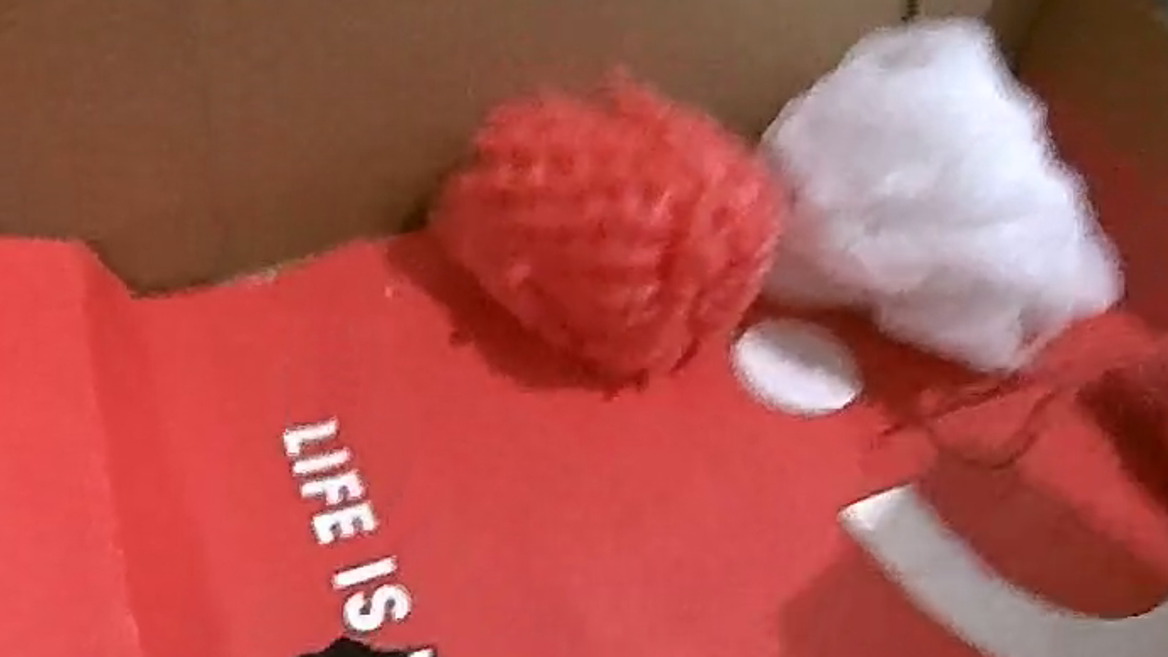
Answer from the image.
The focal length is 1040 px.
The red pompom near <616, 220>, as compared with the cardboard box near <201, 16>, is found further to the right in the image.
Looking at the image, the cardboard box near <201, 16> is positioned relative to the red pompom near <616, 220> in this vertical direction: up.
